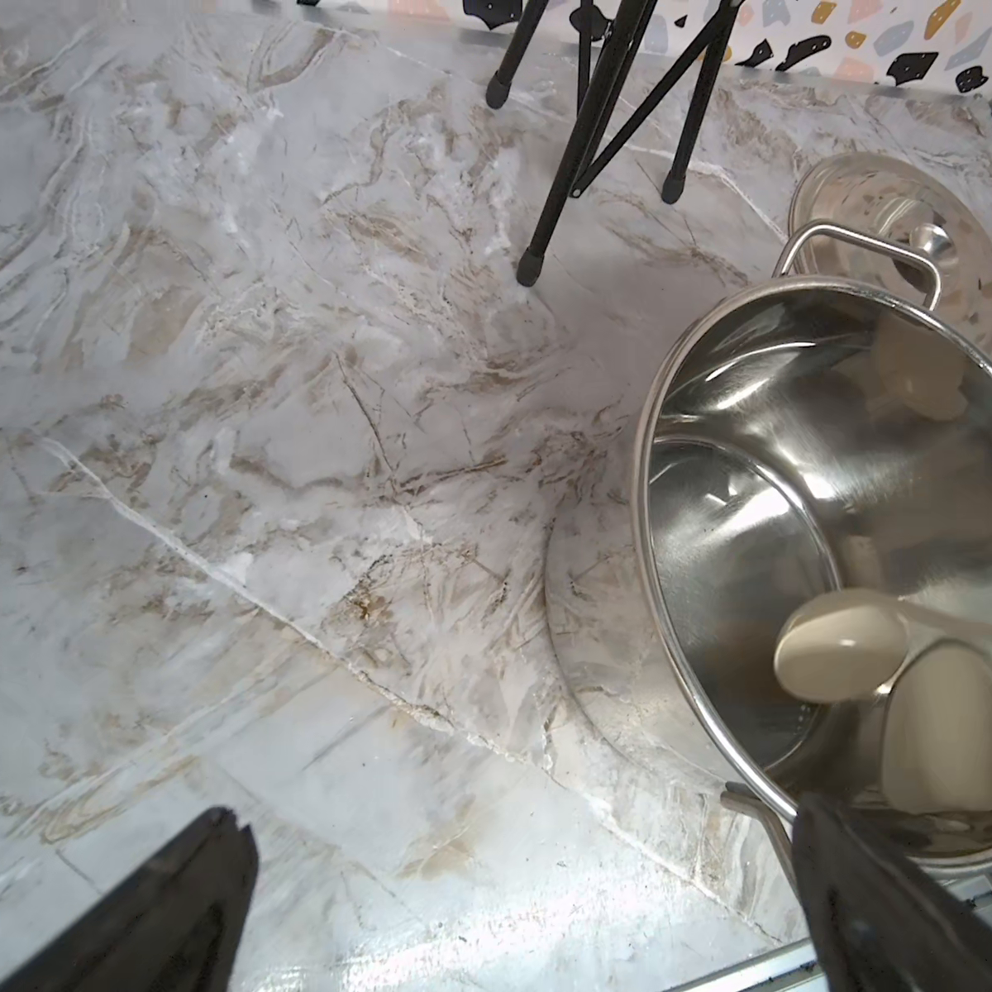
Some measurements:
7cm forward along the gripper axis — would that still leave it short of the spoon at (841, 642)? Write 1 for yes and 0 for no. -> 1
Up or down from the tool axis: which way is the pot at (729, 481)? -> Down.
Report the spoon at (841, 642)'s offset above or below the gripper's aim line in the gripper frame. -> Down: 98mm.
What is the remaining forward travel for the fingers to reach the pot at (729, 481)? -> 344mm.
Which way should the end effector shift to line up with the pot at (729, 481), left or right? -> Right.
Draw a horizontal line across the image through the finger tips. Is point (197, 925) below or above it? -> Below.
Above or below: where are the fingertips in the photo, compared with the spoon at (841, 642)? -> Below.
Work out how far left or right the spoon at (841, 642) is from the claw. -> Right: 166mm.
